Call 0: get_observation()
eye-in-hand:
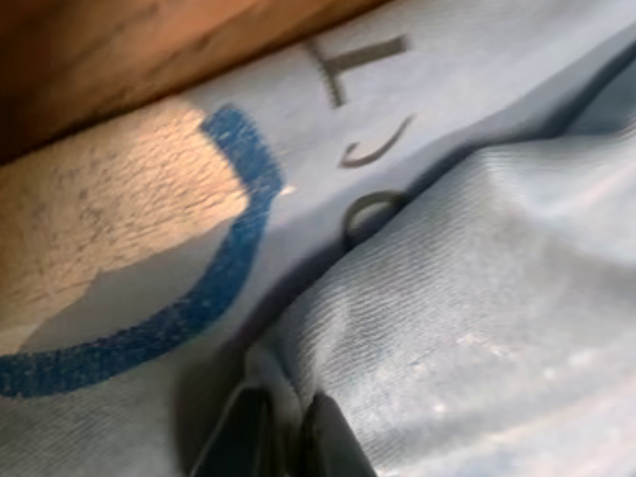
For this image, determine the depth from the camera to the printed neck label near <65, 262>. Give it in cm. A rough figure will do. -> 8 centimetres.
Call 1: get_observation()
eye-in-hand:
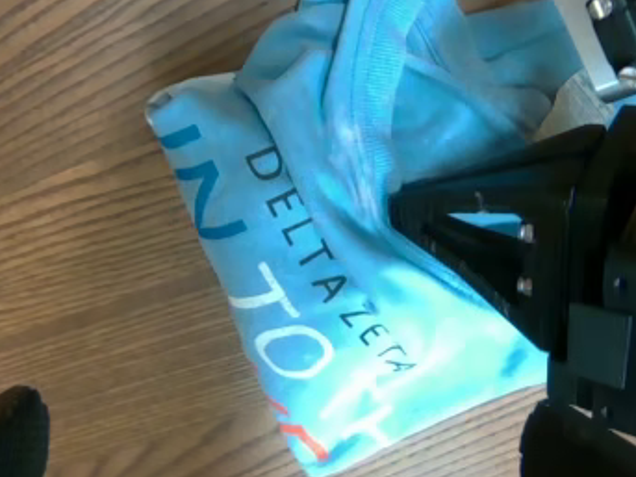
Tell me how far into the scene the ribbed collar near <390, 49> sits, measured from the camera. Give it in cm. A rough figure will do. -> 24 centimetres.
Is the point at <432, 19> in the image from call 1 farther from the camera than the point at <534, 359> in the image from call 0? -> Yes.
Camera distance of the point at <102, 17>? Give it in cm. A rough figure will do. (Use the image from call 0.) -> 7 centimetres.
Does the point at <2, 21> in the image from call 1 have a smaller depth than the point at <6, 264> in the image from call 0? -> No.
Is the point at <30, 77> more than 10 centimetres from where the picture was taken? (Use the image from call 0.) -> No.
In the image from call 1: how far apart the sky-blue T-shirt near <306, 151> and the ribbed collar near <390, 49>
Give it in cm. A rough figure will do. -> 5 centimetres.
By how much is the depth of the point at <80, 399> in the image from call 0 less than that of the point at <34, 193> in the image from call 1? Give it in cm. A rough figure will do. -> 20 centimetres.
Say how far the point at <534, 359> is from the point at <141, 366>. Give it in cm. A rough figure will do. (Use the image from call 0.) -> 9 centimetres.
